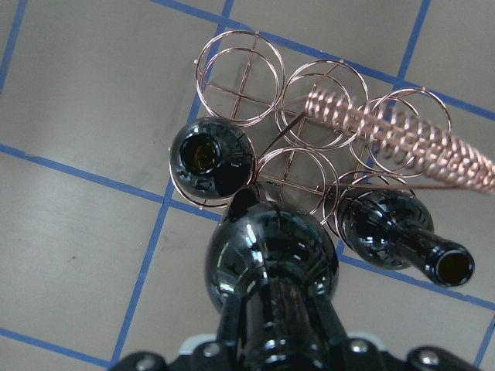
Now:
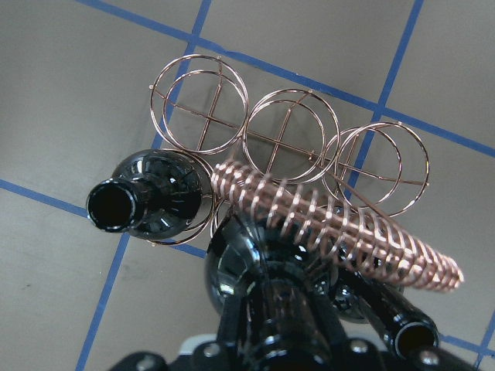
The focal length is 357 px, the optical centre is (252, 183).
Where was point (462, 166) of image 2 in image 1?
[477, 134]
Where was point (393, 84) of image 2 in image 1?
[411, 58]
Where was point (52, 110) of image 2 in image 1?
[92, 92]
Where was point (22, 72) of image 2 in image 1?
[63, 56]
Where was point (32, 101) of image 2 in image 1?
[74, 84]
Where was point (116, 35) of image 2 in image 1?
[150, 19]
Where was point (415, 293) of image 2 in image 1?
hidden
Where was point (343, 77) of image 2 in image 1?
[364, 53]
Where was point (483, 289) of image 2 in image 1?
out of view
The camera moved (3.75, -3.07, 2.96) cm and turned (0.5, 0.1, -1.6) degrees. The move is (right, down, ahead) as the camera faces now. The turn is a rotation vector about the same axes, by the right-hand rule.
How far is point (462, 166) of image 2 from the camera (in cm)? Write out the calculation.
Match in image 1: (477, 134)
Lens distortion: small
Without the rotation = (477, 134) rotated by (-0.5, -0.1, 1.6) degrees = (477, 143)
Disparity in y = 143 - 166 = -23 px
Pixels from centre = 143 - 183 = -40 px
Depth = (focal length * move down - pixels from centre * move ahead) / disparity = (357 * (-3.07) - (-40) * 2.96) / (-23) = (-1095.99 - (-118.4)) / (-23) = -977.59 / (-23) = 42.5 cm
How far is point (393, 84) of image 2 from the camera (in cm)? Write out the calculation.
Match in image 1: (411, 58)
Lens distortion: small
Without the rotation = (411, 58) rotated by (-0.5, -0.1, 1.6) degrees = (413, 66)
Disparity in x = 413 - 393 = 20 px
Pixels from centre = 413 - 252 = 161 px
Depth = (focal length * move right - pixels from centre * move ahead) / disparity = (357 * 3.75 - 161 * 2.96) / 20 = (1338.75 - 476.56) / 20 = 862.19 / 20 = 43.1 cm
